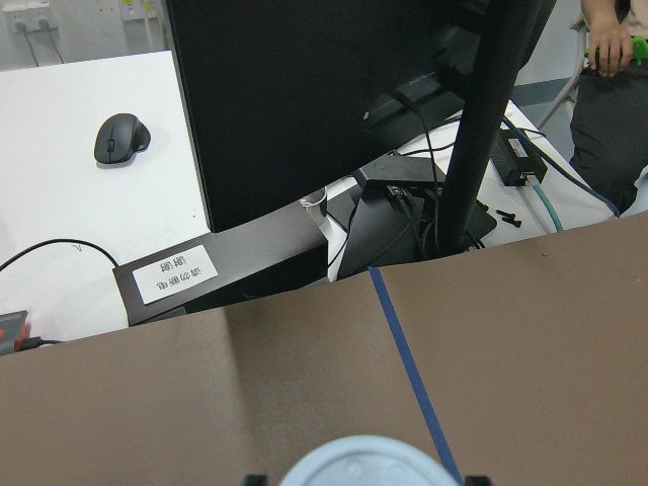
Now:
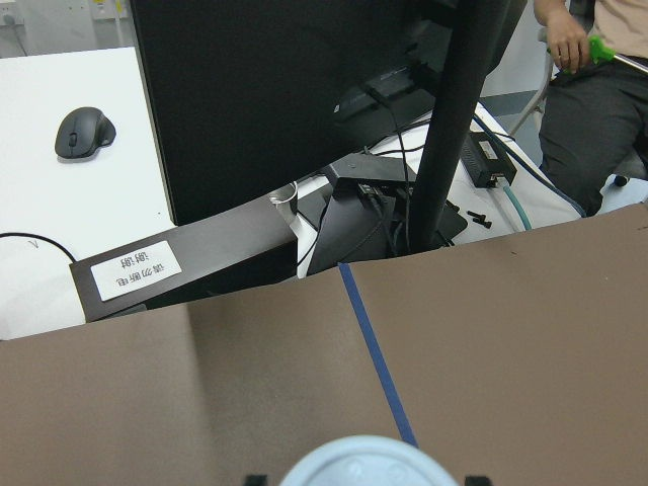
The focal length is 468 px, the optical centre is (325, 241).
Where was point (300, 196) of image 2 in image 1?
[329, 198]
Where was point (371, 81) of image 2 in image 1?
[400, 87]
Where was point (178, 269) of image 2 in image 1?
[214, 273]
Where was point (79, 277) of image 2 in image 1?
[122, 281]
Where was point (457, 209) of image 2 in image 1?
[486, 208]
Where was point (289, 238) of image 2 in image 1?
[319, 241]
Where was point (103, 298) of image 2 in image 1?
[145, 301]
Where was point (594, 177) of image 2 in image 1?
[629, 170]
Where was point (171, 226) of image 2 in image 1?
[207, 231]
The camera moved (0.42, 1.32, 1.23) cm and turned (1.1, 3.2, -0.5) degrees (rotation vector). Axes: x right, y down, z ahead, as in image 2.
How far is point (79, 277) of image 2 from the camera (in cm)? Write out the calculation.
In image 1: (122, 281)
Lens distortion: small
With the camera's turn undone = (122, 281) rotated by (-1.1, -3.2, 0.5) degrees = (89, 289)
Disparity in y = 289 − 277 = 12 px
Pixels from centre = 289 − 241 = 48 px
Depth = (focal length × move down − pixels from centre × move ahead) / disparity = (468 × 1.32 − 48 × 1.23) / 12 = (617.76 − 59.04) / 12 = 558.72 / 12 = 46.6 cm
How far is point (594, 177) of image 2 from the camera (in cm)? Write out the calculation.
In image 1: (629, 170)
Lens distortion: small
With the camera's turn undone = (629, 170) rotated by (-1.1, -3.2, 0.5) degrees = (593, 184)
Disparity in y = 184 − 177 = 7 px, too small to triangulate
Depth ≈ 117.6 cm
